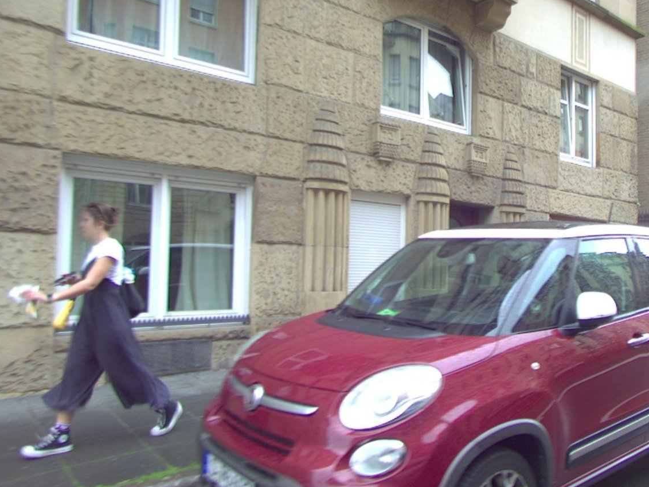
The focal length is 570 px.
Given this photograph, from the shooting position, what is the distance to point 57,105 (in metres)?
5.80

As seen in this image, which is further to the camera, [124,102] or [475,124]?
[475,124]

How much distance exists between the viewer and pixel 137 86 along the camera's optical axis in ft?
20.3

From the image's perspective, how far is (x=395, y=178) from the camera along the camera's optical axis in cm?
803

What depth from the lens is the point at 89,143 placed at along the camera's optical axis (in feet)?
19.5

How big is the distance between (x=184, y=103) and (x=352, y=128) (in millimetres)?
2226

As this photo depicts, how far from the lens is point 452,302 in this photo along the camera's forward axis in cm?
441

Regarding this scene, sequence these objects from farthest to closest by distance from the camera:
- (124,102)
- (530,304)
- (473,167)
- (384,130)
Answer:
(473,167), (384,130), (124,102), (530,304)

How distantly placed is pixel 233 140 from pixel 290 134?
766mm

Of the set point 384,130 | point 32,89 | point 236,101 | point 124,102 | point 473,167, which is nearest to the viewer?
point 32,89

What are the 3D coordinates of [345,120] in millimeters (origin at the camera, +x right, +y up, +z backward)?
(305, 1578, -7594)

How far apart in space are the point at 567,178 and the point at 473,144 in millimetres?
2770

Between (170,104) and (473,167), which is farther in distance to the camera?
(473,167)

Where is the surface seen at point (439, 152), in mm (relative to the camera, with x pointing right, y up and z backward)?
(1732, 1312, -8370)

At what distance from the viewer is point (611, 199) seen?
1121 centimetres

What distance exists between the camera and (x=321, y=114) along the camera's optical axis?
733 centimetres

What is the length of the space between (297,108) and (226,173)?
120 centimetres

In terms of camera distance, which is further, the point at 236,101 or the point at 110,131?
the point at 236,101

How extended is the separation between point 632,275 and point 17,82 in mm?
5445

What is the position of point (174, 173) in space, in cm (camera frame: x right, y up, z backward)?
(-162, 74, -656)

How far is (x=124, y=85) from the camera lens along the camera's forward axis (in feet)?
20.1

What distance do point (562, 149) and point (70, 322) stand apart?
391 inches

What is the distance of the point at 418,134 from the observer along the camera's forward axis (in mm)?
8255
